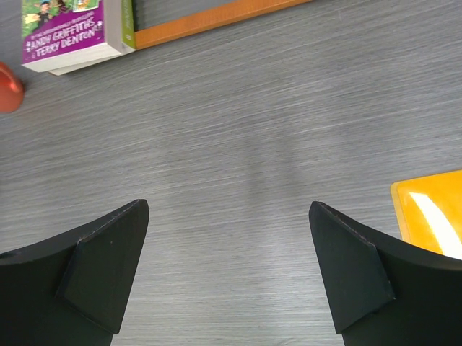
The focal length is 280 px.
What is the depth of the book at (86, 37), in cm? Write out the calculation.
Actual size ≈ 13.6 cm
Edges: (22, 37), (133, 37)
Size in pixels = 133 - 22 = 111 px
Depth = focal length * actual size / size in pixels = 280 * 13.6 / 111 = 34.3 cm
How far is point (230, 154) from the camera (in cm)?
33.2
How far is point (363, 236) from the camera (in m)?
0.094
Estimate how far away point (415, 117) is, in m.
0.277
